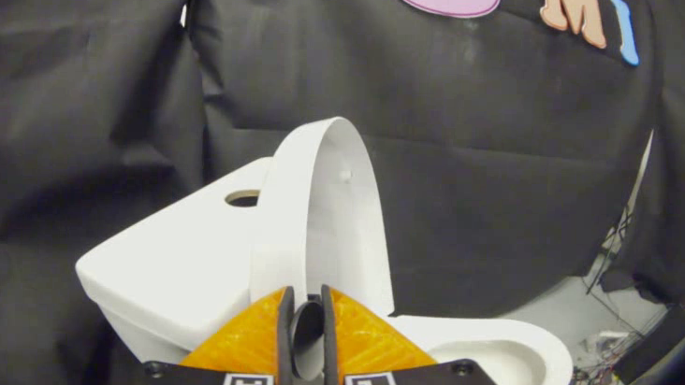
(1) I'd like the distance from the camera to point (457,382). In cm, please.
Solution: 6.4 centimetres
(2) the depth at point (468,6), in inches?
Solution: 18.8 inches
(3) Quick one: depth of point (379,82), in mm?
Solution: 548 millimetres
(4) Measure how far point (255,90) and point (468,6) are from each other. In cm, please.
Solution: 48.1 centimetres
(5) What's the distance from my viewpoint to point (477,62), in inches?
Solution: 21.1 inches
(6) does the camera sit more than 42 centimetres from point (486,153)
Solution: yes
